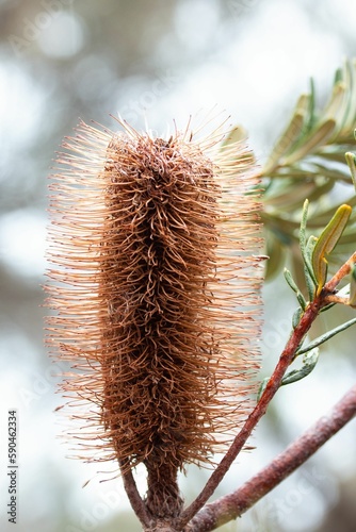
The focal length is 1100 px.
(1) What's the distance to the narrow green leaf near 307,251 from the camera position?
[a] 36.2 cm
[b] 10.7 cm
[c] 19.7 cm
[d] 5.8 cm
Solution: a
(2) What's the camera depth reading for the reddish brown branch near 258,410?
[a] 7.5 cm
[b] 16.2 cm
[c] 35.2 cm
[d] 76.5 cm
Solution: c
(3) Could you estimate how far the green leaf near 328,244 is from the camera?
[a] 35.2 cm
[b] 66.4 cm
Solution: a
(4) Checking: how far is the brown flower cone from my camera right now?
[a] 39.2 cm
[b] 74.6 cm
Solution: a
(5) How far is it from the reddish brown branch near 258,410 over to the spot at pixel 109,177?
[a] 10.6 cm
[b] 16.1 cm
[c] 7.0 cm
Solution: a
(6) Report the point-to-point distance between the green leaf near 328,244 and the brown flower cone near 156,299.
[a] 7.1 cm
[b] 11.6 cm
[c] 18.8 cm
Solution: a
